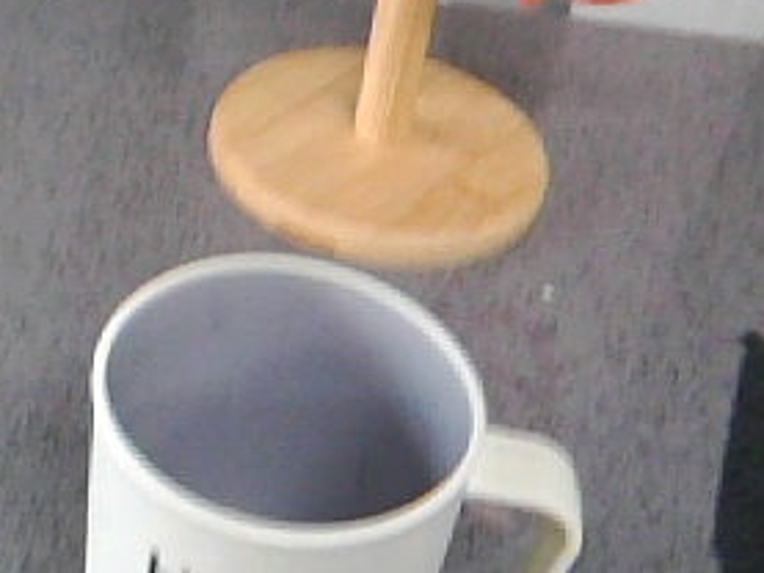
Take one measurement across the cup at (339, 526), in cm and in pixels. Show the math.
Physical size ≈ 10.3 cm
Edges: (89, 526), (580, 526)
Apparent size = 580 - 89 = 491 px
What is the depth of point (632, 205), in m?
0.528
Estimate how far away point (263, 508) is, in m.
0.358
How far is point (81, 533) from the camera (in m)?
0.368
